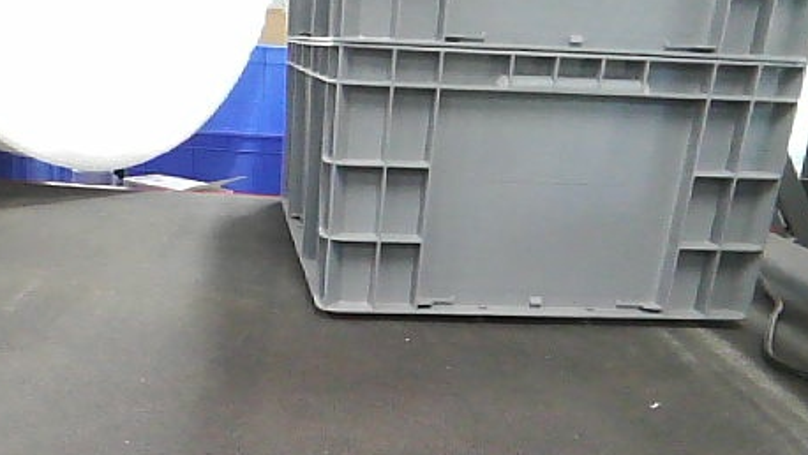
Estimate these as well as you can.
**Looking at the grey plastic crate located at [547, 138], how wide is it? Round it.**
~9 inches

